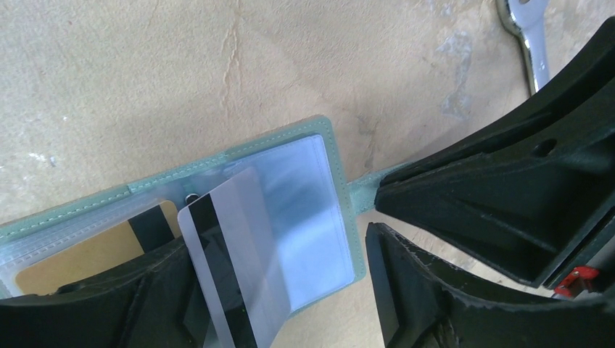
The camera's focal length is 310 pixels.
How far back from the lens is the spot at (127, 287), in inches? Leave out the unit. 2.8
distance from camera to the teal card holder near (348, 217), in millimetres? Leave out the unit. 182
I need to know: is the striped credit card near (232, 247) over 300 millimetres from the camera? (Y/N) N.
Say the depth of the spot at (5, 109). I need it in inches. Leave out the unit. 4.4
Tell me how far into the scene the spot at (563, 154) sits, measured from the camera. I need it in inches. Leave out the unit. 4.2
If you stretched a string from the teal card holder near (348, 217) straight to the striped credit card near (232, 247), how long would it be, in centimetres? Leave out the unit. 7.7
